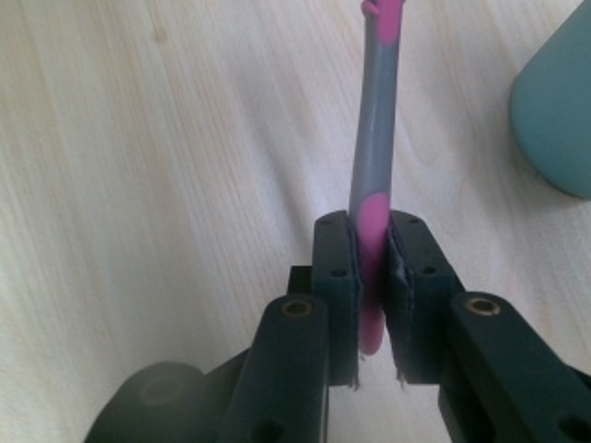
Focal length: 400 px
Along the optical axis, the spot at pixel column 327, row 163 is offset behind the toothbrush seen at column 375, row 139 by 7.6 centimetres.
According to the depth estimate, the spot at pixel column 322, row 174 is 15.3 centimetres from the camera.
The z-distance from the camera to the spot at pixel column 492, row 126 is 16.3 centimetres.
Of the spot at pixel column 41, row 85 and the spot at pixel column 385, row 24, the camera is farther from the spot at pixel column 41, row 85.
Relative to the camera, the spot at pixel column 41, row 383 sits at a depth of 13.3 centimetres.
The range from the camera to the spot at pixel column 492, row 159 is 16.0 centimetres.
